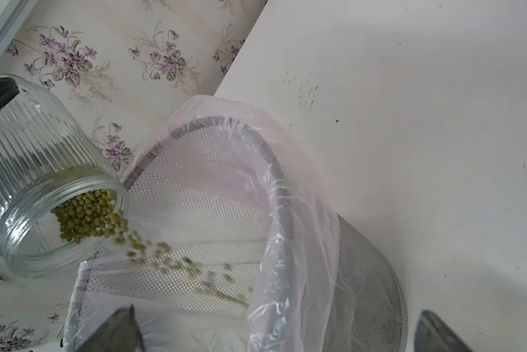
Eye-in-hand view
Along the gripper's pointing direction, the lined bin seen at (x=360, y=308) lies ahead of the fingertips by 145 mm.
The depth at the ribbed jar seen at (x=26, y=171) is 212 mm.
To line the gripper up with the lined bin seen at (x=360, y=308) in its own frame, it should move 78 mm right and 175 mm down.
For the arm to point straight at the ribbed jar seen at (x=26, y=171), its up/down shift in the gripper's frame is 25 mm down.
